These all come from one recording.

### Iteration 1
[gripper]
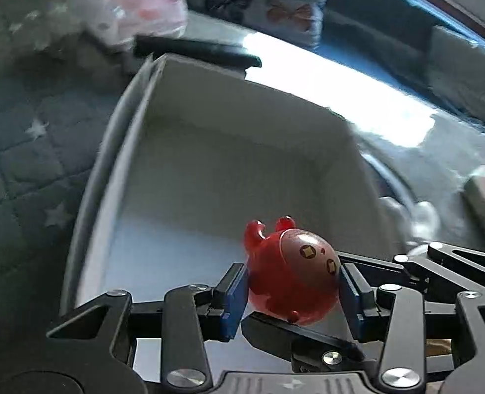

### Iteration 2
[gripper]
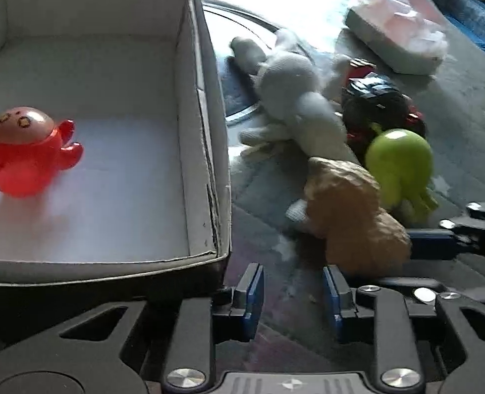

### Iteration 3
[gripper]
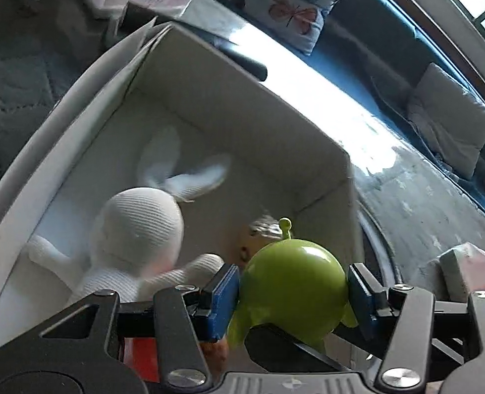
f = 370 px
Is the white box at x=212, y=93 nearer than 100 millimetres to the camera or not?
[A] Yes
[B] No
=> [B]
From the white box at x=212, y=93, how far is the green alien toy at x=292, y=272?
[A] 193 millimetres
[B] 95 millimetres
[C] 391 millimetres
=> [A]
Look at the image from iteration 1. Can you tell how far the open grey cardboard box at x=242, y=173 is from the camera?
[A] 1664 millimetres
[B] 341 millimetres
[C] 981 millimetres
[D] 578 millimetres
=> [B]
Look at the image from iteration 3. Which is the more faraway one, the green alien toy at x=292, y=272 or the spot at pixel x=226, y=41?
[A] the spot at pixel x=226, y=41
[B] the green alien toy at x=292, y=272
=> [A]
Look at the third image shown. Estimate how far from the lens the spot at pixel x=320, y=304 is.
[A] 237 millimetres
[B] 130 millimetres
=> [B]
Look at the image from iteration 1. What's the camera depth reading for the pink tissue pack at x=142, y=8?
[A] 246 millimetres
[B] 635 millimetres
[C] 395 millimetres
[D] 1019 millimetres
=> [C]
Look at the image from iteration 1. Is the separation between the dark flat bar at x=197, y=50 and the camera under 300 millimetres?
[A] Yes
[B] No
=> [B]
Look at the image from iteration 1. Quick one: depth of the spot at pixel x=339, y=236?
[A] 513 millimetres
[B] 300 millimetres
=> [B]
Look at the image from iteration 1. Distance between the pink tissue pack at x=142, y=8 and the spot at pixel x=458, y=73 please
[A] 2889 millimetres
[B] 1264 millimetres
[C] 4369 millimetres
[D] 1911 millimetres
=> [D]
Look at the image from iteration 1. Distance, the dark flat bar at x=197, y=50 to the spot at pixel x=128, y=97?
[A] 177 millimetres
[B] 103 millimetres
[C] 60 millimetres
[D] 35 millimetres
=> [A]
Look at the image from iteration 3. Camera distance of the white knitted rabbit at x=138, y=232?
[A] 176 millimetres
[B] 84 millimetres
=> [A]
